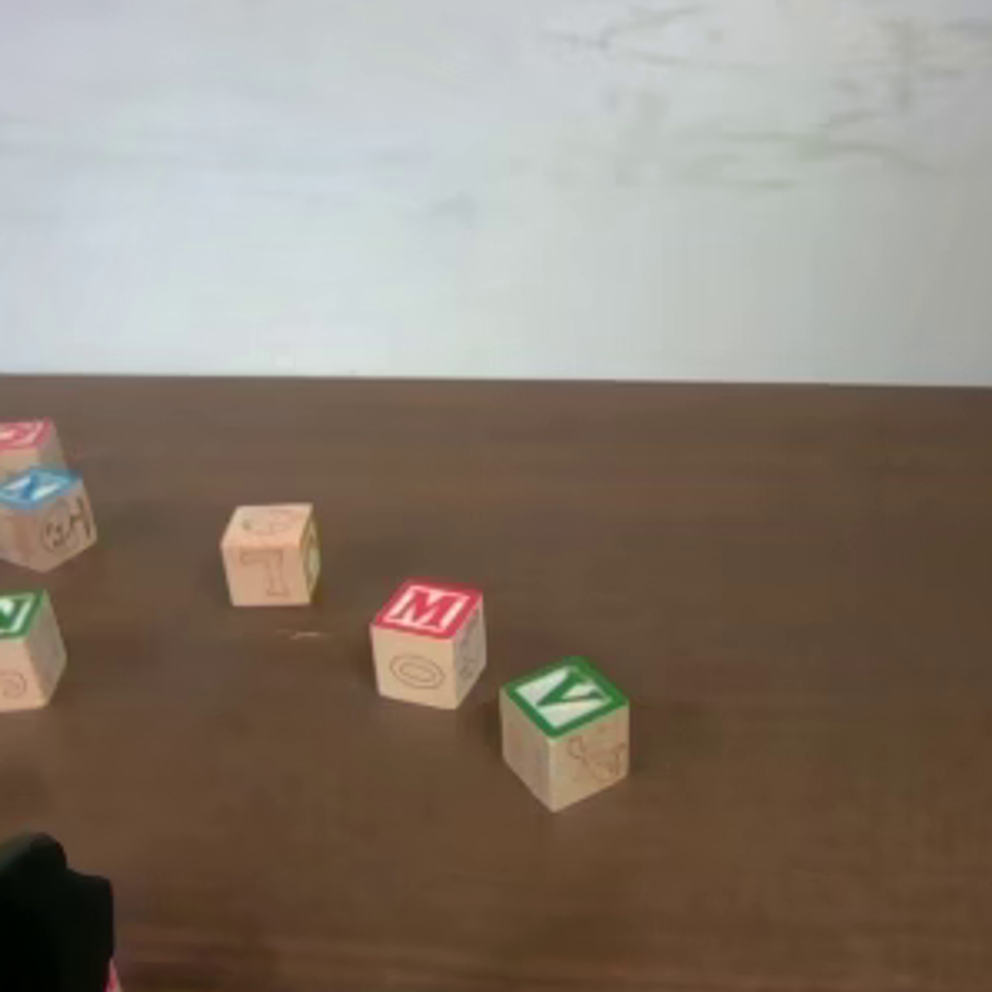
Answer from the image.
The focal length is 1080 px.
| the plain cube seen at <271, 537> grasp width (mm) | 35 |
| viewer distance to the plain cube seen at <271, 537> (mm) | 416 |
